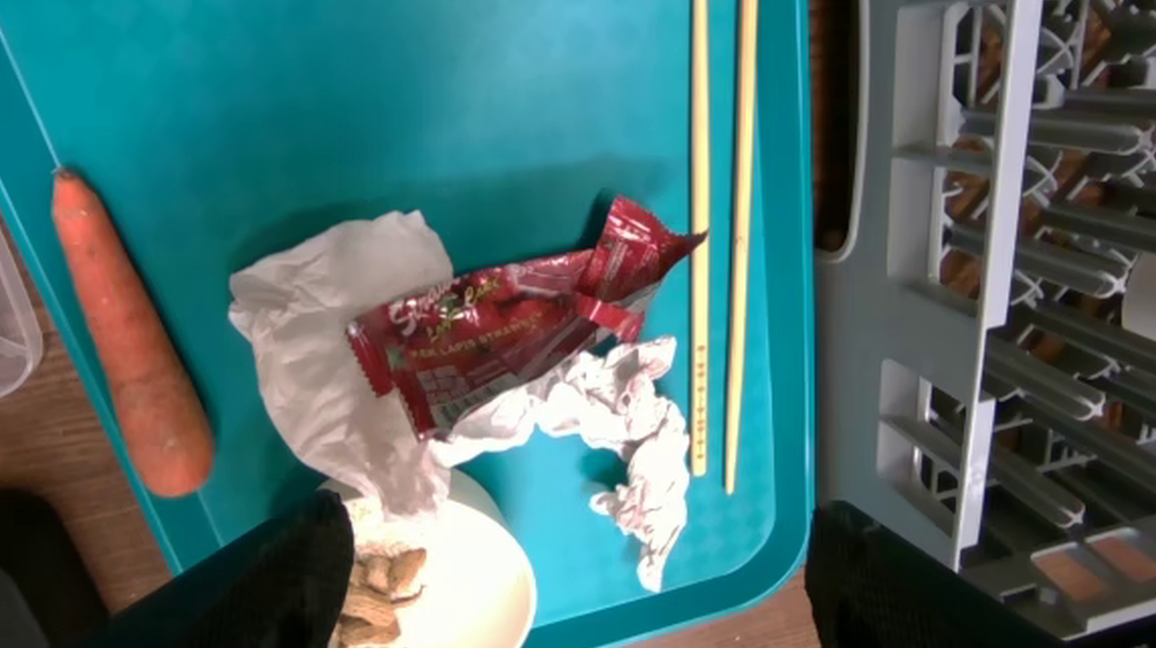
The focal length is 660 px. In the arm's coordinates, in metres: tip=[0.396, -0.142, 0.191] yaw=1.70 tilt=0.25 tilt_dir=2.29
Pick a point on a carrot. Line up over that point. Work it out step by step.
Carrot: at (156, 400)
Spot straight below the gripper: (486, 234)
Error right in the picture: about -0.127 m
Error up in the picture: about -0.055 m
Picture right, in the arm's axes = (cos(yaw), sin(yaw)) = (cos(1.70), sin(1.70)) = (-0.129, 0.992)
Picture up, in the arm's axes = (-sin(yaw), cos(yaw)) = (-0.992, -0.129)
Move = error right * picture right + error up * picture up = -0.127 * (-0.129, 0.992) + (-0.055) * (-0.992, -0.129) = (0.071, -0.119) m
New position = tip + move = (0.396, -0.142) + (0.071, -0.119) = (0.467, -0.261) m
Distance to move = sqrt(0.071^2 + (-0.119)^2) = 0.139 m
Lined up before moving (within 0.02 m)? 0.139 >= 0.02, so no
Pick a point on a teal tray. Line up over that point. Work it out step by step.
Teal tray: at (285, 81)
Spot straight below the gripper: (486, 234)
Error right in the picture: about -0.071 m
Error up in the picture: about 0.060 m
Picture right, in the arm's axes = (cos(yaw), sin(yaw)) = (cos(1.70), sin(1.70)) = (-0.129, 0.992)
Picture up, in the arm's axes = (-sin(yaw), cos(yaw)) = (-0.992, -0.129)
Move = error right * picture right + error up * picture up = -0.071 * (-0.129, 0.992) + 0.060 * (-0.992, -0.129) = (-0.050, -0.078) m
New position = tip + move = (0.396, -0.142) + (-0.050, -0.078) = (0.346, -0.220) m
Distance to move = sqrt((-0.050)^2 + (-0.078)^2) = 0.093 m
Lined up before moving (within 0.02 m)? 0.093 >= 0.02, so no
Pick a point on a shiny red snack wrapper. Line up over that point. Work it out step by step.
Shiny red snack wrapper: at (461, 342)
Spot straight below the gripper: (486, 234)
Error right in the picture: about -0.013 m
Error up in the picture: about -0.035 m
Picture right, in the arm's axes = (cos(yaw), sin(yaw)) = (cos(1.70), sin(1.70)) = (-0.129, 0.992)
Picture up, in the arm's axes = (-sin(yaw), cos(yaw)) = (-0.992, -0.129)
Move = error right * picture right + error up * picture up = -0.013 * (-0.129, 0.992) + (-0.035) * (-0.992, -0.129) = (0.036, -0.008) m
New position = tip + move = (0.396, -0.142) + (0.036, -0.008) = (0.432, -0.150) m
Distance to move = sqrt(0.036^2 + (-0.008)^2) = 0.037 m
Lined up before moving (within 0.02 m)? 0.037 >= 0.02, so no
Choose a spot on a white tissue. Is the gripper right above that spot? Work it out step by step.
White tissue: at (380, 259)
Spot straight below the gripper: (486, 234)
Error right in the picture: about -0.042 m
Error up in the picture: about -0.006 m
Picture right, in the arm's axes = (cos(yaw), sin(yaw)) = (cos(1.70), sin(1.70)) = (-0.129, 0.992)
Picture up, in the arm's axes = (-sin(yaw), cos(yaw)) = (-0.992, -0.129)
Move = error right * picture right + error up * picture up = -0.042 * (-0.129, 0.992) + (-0.006) * (-0.992, -0.129) = (0.011, -0.041) m
New position = tip + move = (0.396, -0.142) + (0.011, -0.041) = (0.407, -0.183) m
Distance to move = sqrt(0.011^2 + (-0.041)^2) = 0.042 m
Lined up (within 0.02 m)? 0.042 >= 0.02, so no
